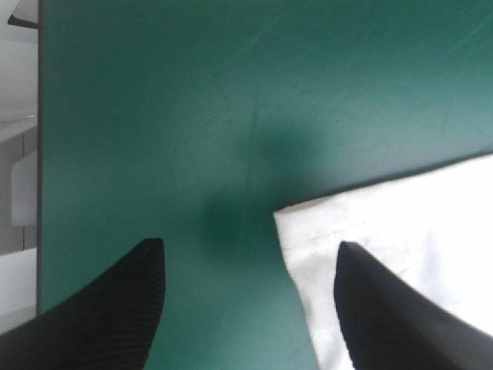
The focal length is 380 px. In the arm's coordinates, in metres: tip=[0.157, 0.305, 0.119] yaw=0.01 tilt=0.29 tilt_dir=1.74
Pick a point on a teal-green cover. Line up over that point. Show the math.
Teal-green cover: pixel (154, 92)
Spot straight below the gripper: (253, 234)
Gap right in the image ~ -0.043 m
Gap up in the image ~ 0.059 m
Image right, in the arm's axes = (cos(yaw), sin(yaw)) = (cos(0.01), sin(0.01)) = (1.000, 0.010)
Image up, in the arm's axes = (-sin(yaw), cos(yaw)) = (-0.010, 1.000)
Move = gap right * image right + gap up * image up = -0.043 * (1.000, 0.010) + 0.059 * (-0.010, 1.000) = (-0.044, 0.059) m
Goal = tip + move = (0.157, 0.305) + (-0.044, 0.059) = (0.113, 0.364) m
Length of the move = sqrt((-0.044)**2 + 0.059**2) = 0.074 m
Already lined up (within 0.02 m)? 0.074 >= 0.02, so no
